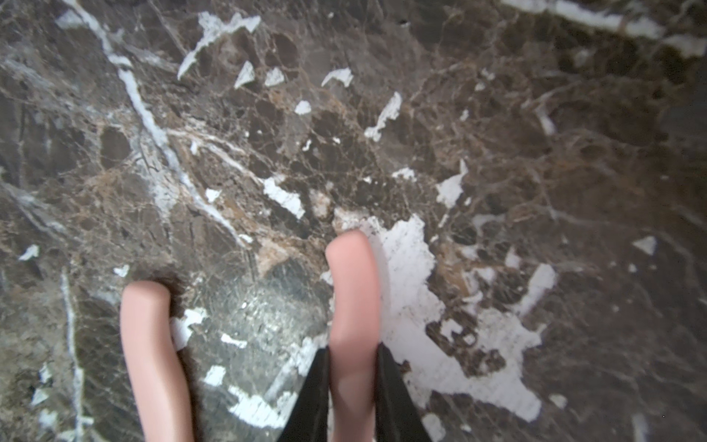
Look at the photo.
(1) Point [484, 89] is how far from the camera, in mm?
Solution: about 96 millimetres
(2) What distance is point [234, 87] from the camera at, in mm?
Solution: about 106 millimetres
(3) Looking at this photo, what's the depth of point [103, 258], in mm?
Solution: about 110 millimetres
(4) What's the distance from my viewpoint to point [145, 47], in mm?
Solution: about 110 millimetres
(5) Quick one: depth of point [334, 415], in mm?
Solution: about 92 millimetres
